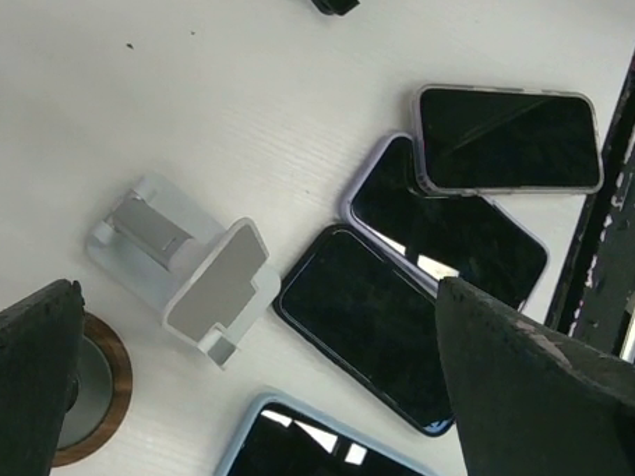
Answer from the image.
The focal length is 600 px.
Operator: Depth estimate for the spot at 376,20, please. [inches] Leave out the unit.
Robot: 16.4
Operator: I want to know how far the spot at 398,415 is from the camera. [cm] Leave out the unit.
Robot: 41.6
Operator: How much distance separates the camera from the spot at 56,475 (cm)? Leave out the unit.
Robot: 34.7
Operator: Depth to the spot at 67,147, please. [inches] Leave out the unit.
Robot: 13.9
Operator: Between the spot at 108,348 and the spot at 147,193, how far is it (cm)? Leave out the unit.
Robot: 9.6
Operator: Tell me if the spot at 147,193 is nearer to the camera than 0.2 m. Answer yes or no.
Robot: no
